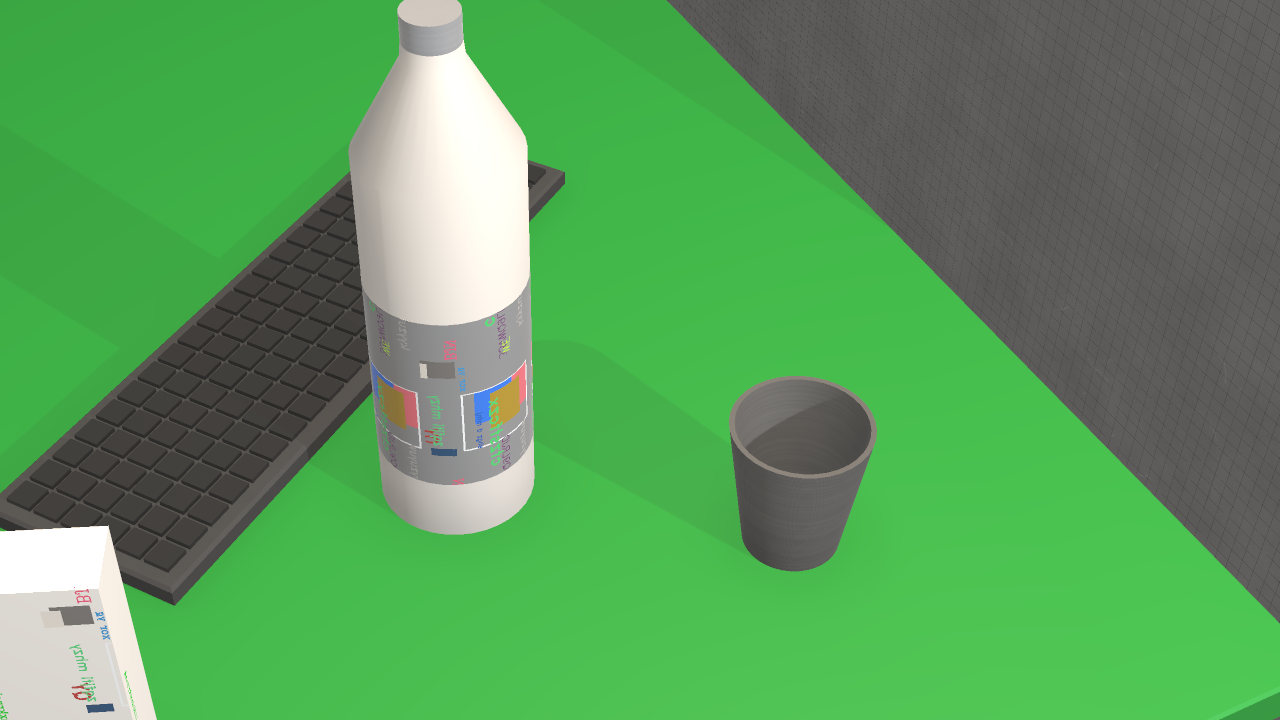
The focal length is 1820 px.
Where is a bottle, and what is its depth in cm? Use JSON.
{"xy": [446, 282], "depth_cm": 90.1}
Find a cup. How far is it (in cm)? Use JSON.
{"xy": [798, 443], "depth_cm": 102.3}
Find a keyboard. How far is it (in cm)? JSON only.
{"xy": [221, 407], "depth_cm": 107.1}
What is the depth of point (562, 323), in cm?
116.0
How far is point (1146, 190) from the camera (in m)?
1.154
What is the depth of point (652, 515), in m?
1.038
